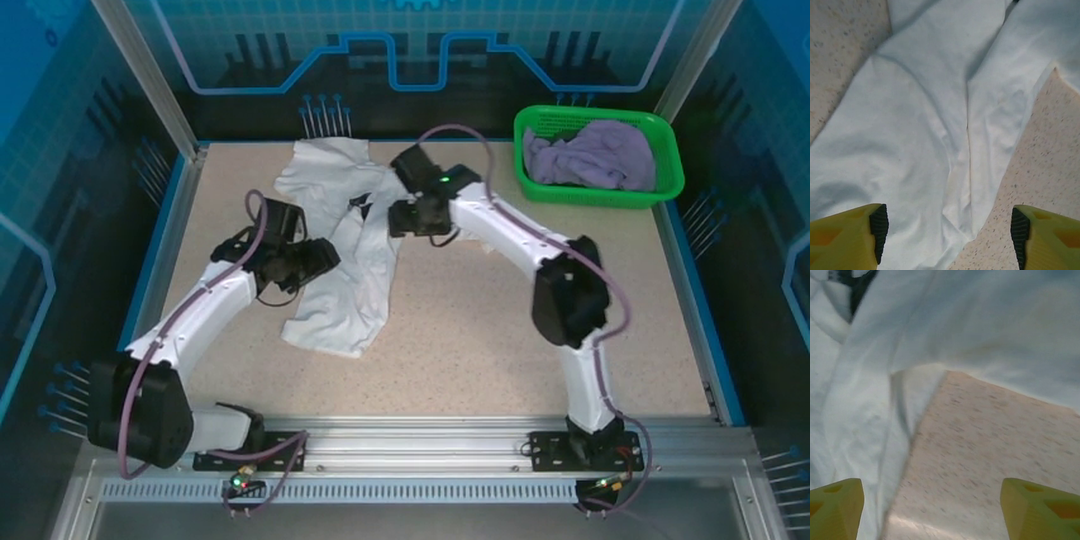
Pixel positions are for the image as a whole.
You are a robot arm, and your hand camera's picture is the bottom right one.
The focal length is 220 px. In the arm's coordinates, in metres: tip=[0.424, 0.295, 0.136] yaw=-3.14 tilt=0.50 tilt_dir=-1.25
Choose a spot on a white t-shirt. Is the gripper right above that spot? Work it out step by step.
White t-shirt: pixel (860, 383)
Spot straight below the gripper: (952, 446)
Gap right in the picture ≈ -0.082 m
Gap up in the picture ≈ 0.059 m
Picture right, in the arm's axes = (cos(yaw), sin(yaw)) = (cos(-3.14), sin(-3.14)) = (-1.000, -0.002)
Picture up, in the arm's axes = (-sin(yaw), cos(yaw)) = (0.002, -1.000)
Move = gap right * picture right + gap up * picture up = -0.082 * (-1.000, -0.002) + 0.059 * (0.002, -1.000) = (0.082, -0.059) m
Target = tip + move = (0.424, 0.295) + (0.082, -0.059) = (0.506, 0.236) m
Distance to move = sqrt(0.082^2 + (-0.059)^2) = 0.101 m
Lined up (within 0.02 m)? 0.101 >= 0.02, so no
